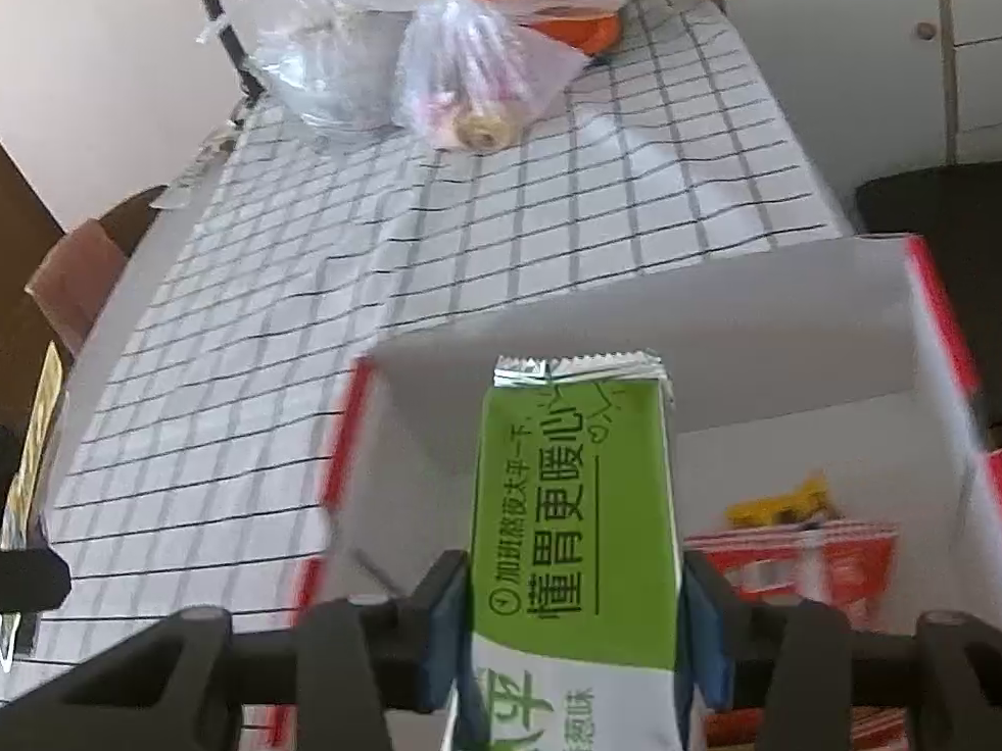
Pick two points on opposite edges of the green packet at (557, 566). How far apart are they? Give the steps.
Real size: about 3.6 cm
Opposite edges: (471, 568), (679, 564)
Size in the image = sqrt((679 - 471)^2 + (568 - 564)^2) = 208 px
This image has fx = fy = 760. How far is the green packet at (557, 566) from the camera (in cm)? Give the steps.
Depth = focal length * real size / size in the image = 760 * 3.6 / 208 = 13.2 cm
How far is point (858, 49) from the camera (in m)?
0.83
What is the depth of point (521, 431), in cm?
14.9
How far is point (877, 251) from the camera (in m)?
0.32
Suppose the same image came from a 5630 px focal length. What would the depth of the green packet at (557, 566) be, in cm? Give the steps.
Depth = focal length * real size / size in the image = 5630 * 3.6 / 208 = 97.4 cm
